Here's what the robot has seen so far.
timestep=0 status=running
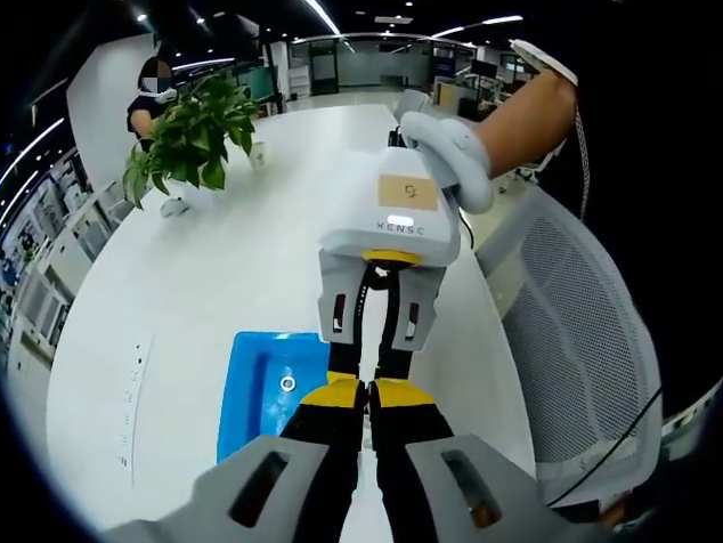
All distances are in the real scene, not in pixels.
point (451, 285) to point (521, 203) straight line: 17.4 centimeters
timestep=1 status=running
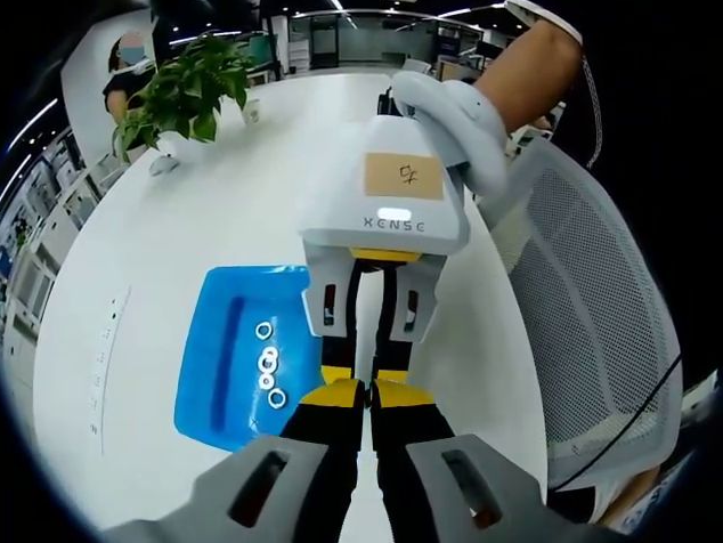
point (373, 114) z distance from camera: 60.0 centimeters
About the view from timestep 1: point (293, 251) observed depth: 29.5 centimeters
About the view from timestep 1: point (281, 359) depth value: 21.3 centimeters
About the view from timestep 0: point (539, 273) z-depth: 29.0 centimeters
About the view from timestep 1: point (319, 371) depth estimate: 20.7 centimeters
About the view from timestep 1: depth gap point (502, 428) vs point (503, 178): 10.0 centimeters
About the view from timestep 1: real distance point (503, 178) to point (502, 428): 23.0 centimeters
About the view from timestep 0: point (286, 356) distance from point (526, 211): 39.9 centimeters
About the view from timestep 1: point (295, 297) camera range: 24.2 centimeters
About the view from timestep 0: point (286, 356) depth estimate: 28.2 centimeters
